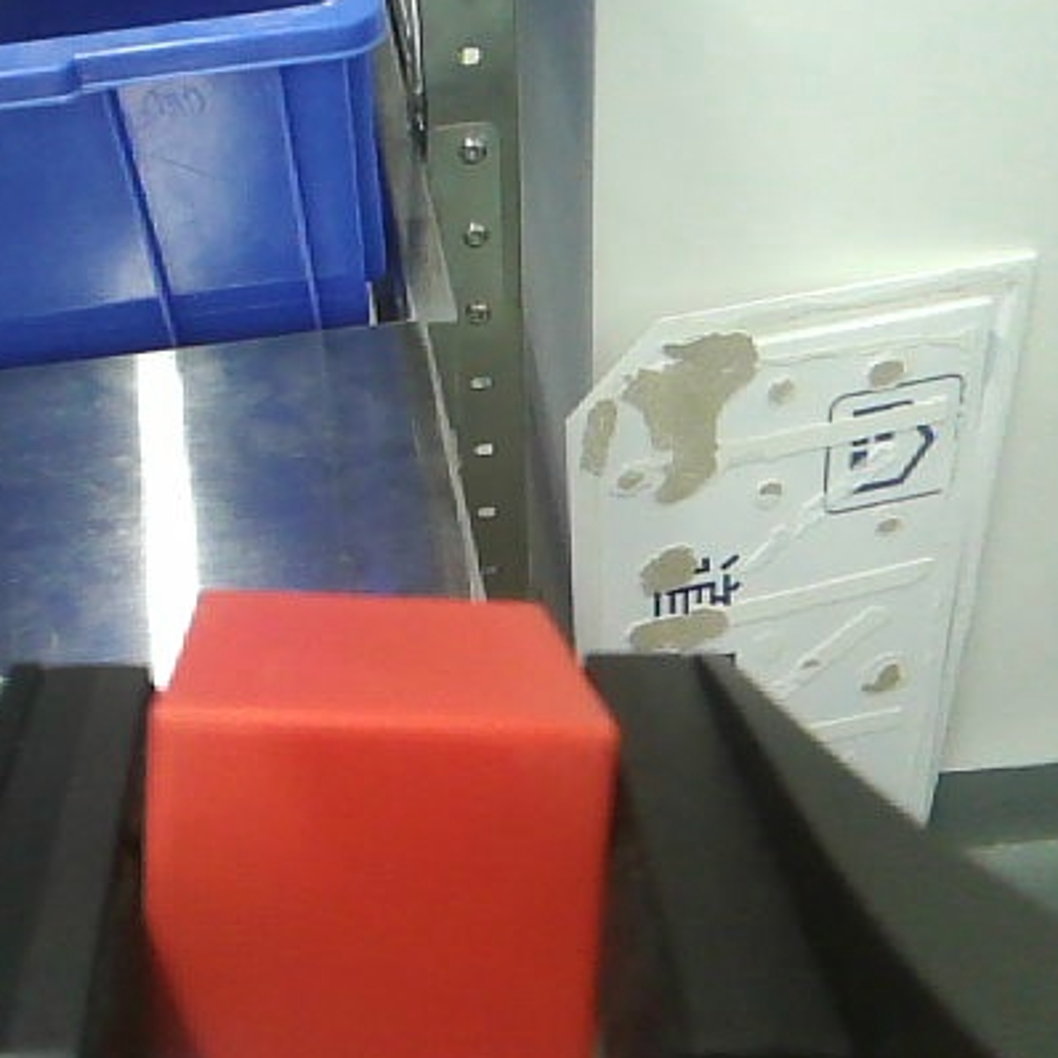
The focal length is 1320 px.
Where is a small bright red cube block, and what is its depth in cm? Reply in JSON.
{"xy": [378, 822], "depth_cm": 8.9}
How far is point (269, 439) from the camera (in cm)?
50.1
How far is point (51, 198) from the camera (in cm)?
52.8
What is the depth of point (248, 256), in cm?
55.5
